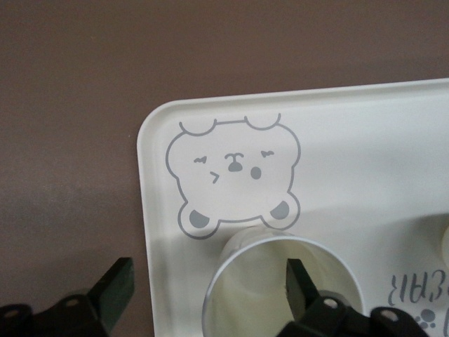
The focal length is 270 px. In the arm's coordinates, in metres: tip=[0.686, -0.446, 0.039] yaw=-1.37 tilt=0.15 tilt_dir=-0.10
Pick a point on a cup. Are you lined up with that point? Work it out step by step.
Cup: at (245, 305)
Where the gripper would land: (209, 274)
Error right in the picture ~ 0.025 m
Error up in the picture ~ -0.036 m
Picture right, in the arm's axes = (cos(yaw), sin(yaw)) = (cos(-1.37), sin(-1.37)) = (0.199, -0.980)
Picture up, in the arm's axes = (-sin(yaw), cos(yaw)) = (0.980, 0.199)
Move = error right * picture right + error up * picture up = 0.025 * (0.199, -0.980) + (-0.036) * (0.980, 0.199) = (-0.030, -0.032) m
Goal = tip + move = (0.686, -0.446) + (-0.030, -0.032) = (0.656, -0.478) m
Distance to move = sqrt((-0.030)**2 + (-0.032)**2) = 0.044 m
Lined up (within 0.02 m)? 0.044 >= 0.02, so no
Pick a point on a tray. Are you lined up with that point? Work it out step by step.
Tray: at (340, 168)
Where the gripper would land: (209, 274)
Error right in the picture ~ 0.103 m
Error up in the picture ~ 0.066 m
Picture right, in the arm's axes = (cos(yaw), sin(yaw)) = (cos(-1.37), sin(-1.37)) = (0.199, -0.980)
Picture up, in the arm's axes = (-sin(yaw), cos(yaw)) = (0.980, 0.199)
Move = error right * picture right + error up * picture up = 0.103 * (0.199, -0.980) + 0.066 * (0.980, 0.199) = (0.085, -0.088) m
Goal = tip + move = (0.686, -0.446) + (0.085, -0.088) = (0.771, -0.534) m
Distance to move = sqrt(0.085**2 + (-0.088)**2) = 0.122 m
Lined up (within 0.02 m)? 0.122 >= 0.02, so no
